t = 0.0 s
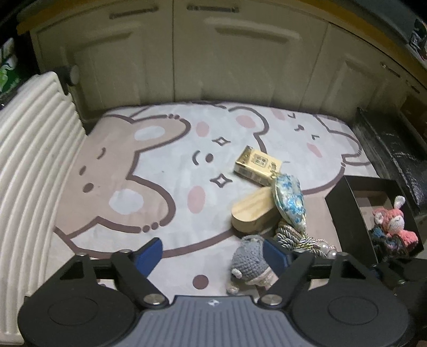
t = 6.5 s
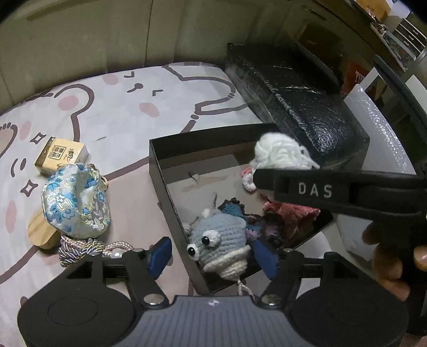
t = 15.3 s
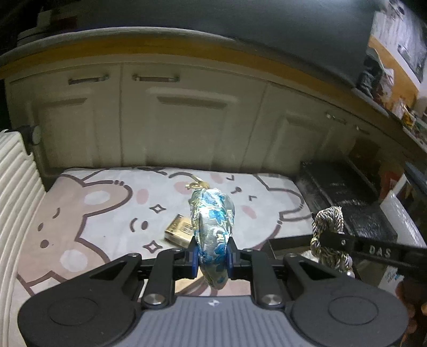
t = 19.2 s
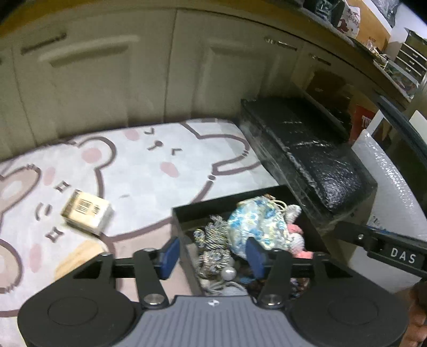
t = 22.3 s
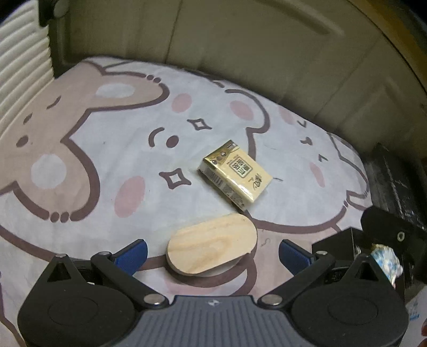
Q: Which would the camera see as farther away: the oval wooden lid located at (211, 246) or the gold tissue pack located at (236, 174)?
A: the gold tissue pack
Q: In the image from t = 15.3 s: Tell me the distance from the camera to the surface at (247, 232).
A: approx. 440 mm
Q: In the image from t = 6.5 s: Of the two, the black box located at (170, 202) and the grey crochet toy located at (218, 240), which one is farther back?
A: the black box
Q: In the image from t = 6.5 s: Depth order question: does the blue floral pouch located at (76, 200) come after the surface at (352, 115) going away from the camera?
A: no
